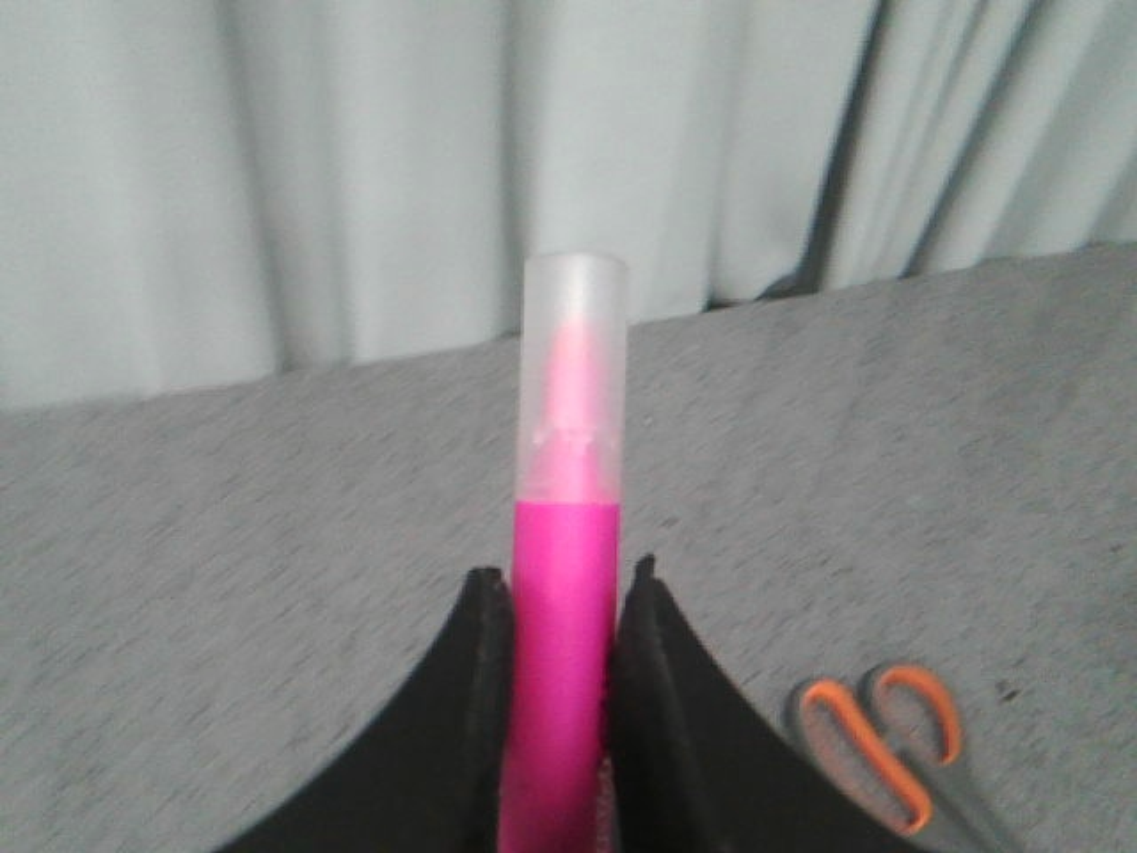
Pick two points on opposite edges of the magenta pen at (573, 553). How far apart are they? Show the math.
True size ≈ 1.4 cm
Endpoints: (512, 551), (619, 556)
Size in pixels = sqrt((619 - 512)^2 + (556 - 551)^2) = 107 px
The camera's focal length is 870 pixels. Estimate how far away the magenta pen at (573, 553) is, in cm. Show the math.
Depth = focal length * true size / size in pixels = 870 * 1.4 / 107 = 11.4 cm
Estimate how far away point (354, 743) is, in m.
0.075
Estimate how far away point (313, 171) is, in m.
0.449
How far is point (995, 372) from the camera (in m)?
0.589
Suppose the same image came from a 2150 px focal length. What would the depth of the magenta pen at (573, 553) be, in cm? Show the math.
Depth = focal length * true size / size in pixels = 2150 * 1.4 / 107 = 28.1 cm
